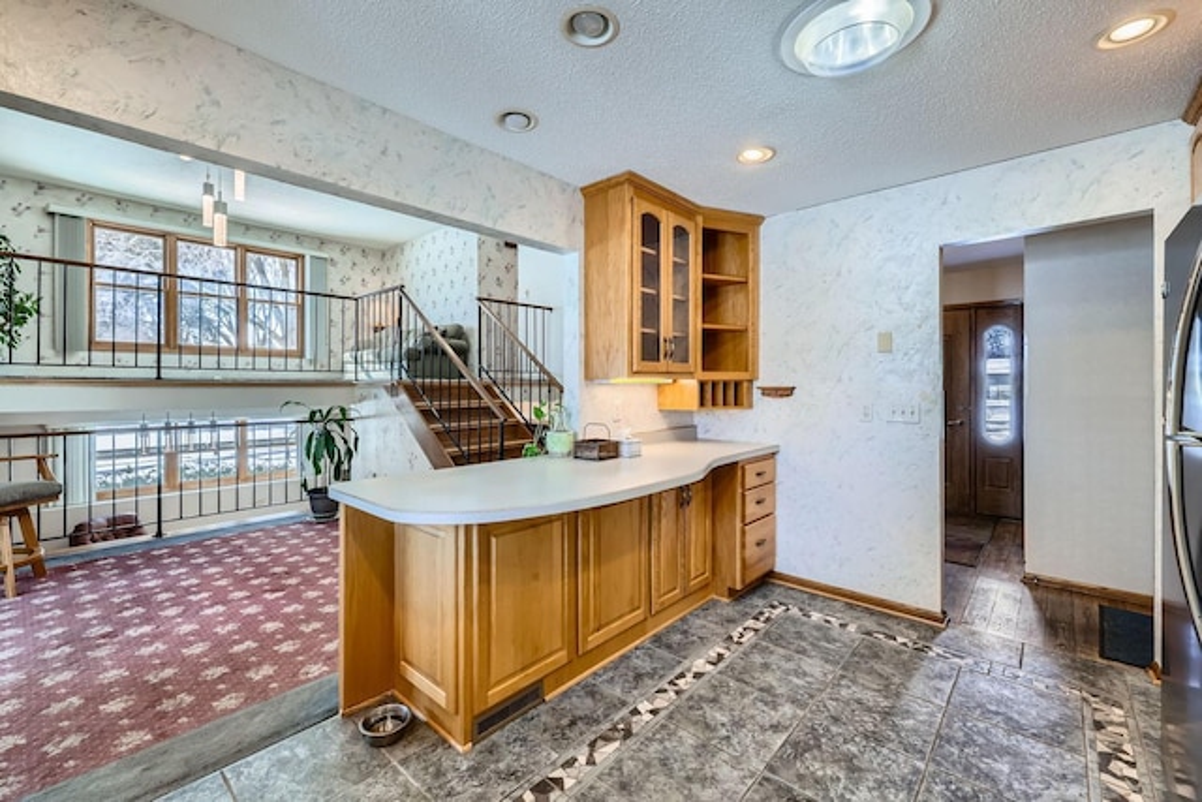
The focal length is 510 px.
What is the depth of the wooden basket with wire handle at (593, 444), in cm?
280.9
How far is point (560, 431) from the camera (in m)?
2.98
